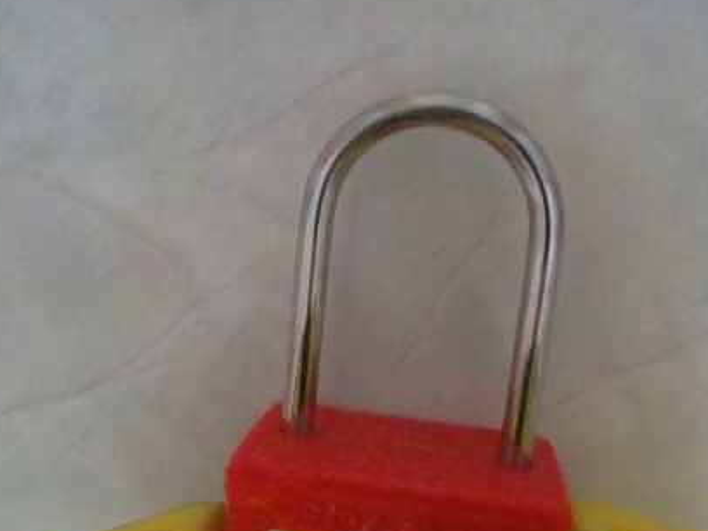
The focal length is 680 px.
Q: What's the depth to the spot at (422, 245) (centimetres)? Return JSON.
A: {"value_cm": 8.8}
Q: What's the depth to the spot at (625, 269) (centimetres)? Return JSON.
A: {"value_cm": 8.4}
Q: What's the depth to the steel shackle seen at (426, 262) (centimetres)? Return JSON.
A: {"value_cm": 8.8}
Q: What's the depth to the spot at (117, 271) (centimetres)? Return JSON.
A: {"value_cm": 9.6}
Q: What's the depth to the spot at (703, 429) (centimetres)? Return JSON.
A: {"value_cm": 8.6}
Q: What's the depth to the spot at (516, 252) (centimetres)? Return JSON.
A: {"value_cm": 8.6}
